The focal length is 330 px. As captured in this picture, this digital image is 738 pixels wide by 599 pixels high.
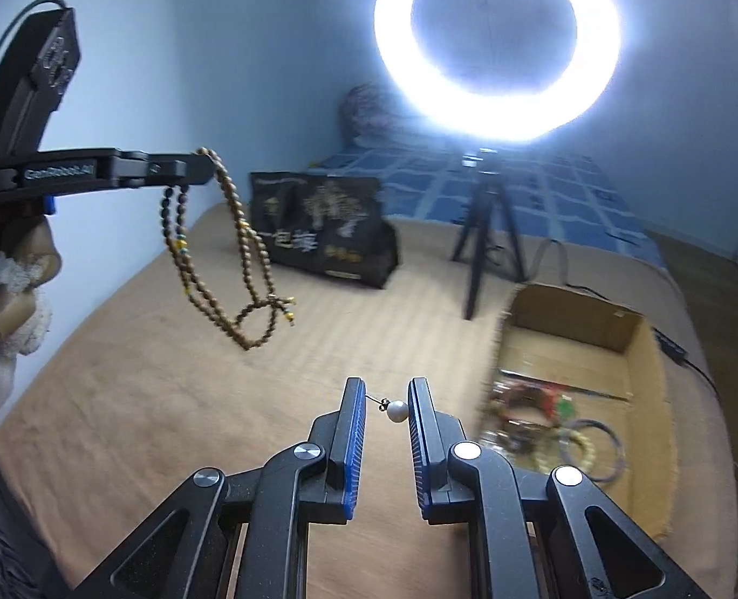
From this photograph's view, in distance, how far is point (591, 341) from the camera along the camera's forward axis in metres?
0.326

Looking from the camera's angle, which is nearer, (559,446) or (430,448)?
(430,448)

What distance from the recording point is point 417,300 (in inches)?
16.82

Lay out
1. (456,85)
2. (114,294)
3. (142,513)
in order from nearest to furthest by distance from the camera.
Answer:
1. (142,513)
2. (456,85)
3. (114,294)

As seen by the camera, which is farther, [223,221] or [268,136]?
[268,136]

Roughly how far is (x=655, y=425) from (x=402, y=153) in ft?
3.480

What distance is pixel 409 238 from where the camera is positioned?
557mm

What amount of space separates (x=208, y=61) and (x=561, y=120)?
726 mm

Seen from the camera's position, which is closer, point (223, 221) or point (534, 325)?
point (534, 325)

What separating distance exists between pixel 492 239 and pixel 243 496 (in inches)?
21.96

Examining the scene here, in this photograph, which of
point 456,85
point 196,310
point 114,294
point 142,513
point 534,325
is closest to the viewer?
point 142,513

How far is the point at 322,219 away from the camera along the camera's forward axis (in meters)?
0.444

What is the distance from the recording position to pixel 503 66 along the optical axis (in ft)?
0.850

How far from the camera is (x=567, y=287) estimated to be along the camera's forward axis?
42.8 centimetres

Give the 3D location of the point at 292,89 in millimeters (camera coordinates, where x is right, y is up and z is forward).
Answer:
(-236, 629, 835)

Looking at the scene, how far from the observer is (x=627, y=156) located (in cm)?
110.9

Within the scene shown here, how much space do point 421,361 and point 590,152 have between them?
1.498 metres

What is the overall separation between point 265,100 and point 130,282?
58.8 cm

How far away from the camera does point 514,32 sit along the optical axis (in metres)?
0.227

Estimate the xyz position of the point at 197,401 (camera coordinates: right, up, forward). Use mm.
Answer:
(-189, -110, 317)

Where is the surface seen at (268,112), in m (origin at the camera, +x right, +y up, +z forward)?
(-0.283, 0.514, 0.783)

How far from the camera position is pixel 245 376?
34.4 cm

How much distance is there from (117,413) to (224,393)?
0.155 meters
